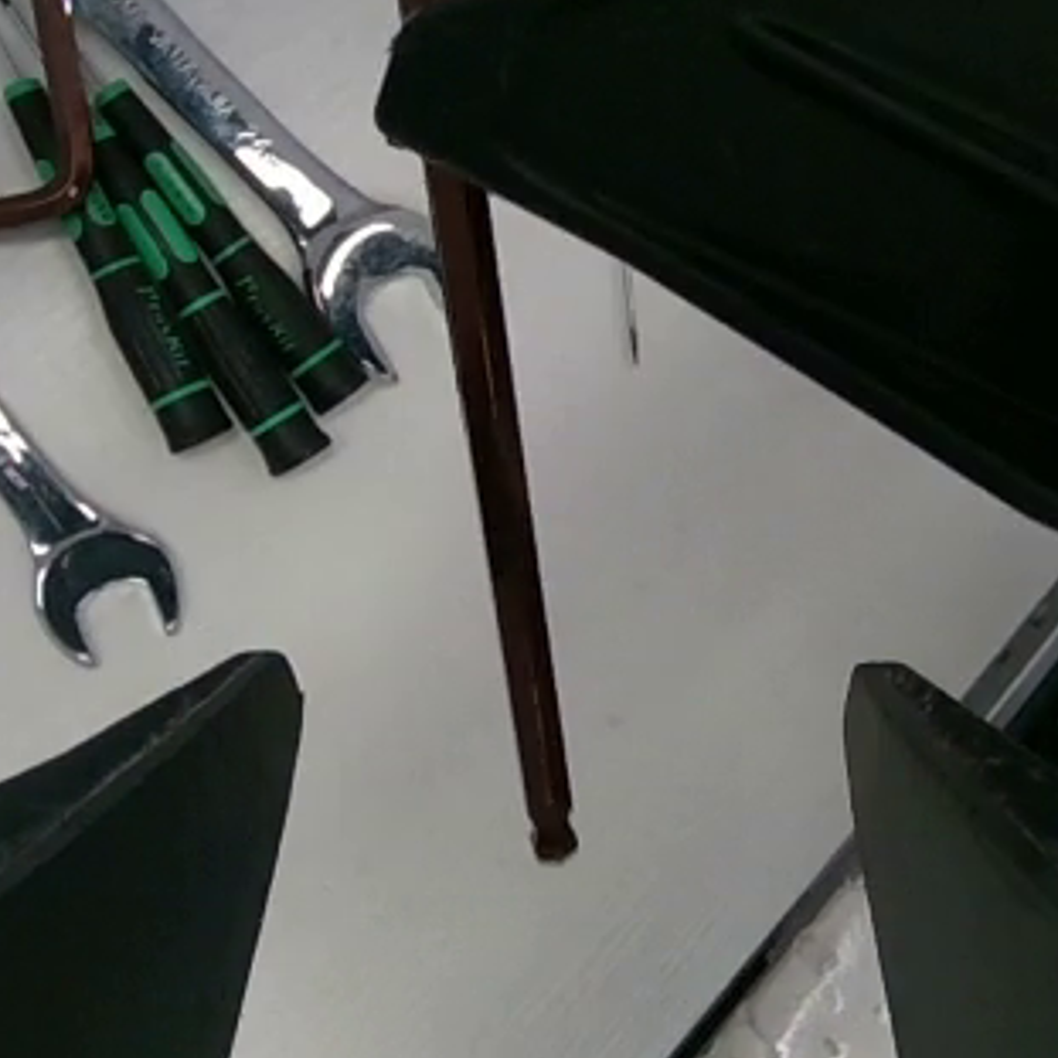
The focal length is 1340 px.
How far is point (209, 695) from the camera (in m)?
0.129
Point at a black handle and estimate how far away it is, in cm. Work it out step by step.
Location: (328, 369)
Edges: (113, 87), (346, 397)
Size in the image = √((346 - 113)² + (397 - 87)²) = 388 px
Actual size ≈ 9.6 cm
Distance = focal length · actual size / size in the image = 1340 · 9.6 / 388 = 33.2 cm
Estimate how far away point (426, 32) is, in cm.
12.2
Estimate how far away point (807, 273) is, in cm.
12.0
